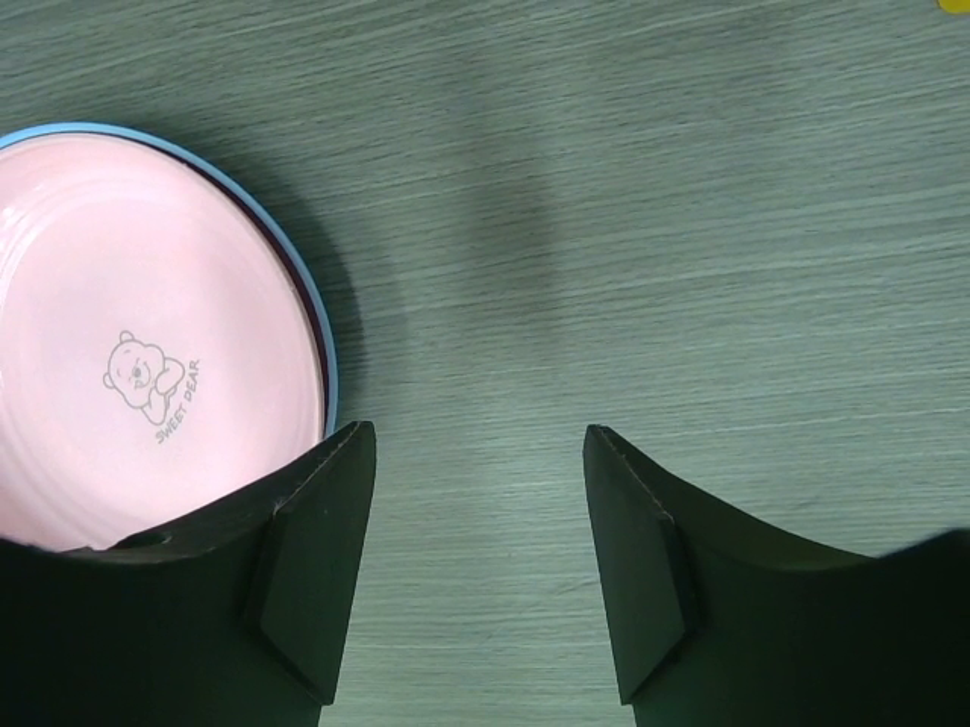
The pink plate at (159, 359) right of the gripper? No
